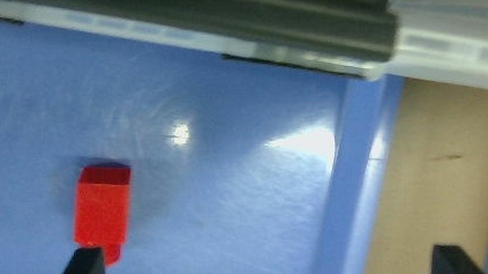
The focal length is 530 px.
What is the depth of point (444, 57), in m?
0.188
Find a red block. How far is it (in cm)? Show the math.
Location: (102, 208)
Endpoints: (75, 213), (127, 216)
Size in the image = sqrt((127 - 75)**2 + (216 - 213)**2) = 52 px
Real size ~ 3.1 cm
Distance = focal length * real size / size in the image = 530 * 3.1 / 52 = 31.6 cm
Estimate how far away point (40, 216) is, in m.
0.345
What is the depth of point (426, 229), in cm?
39.0
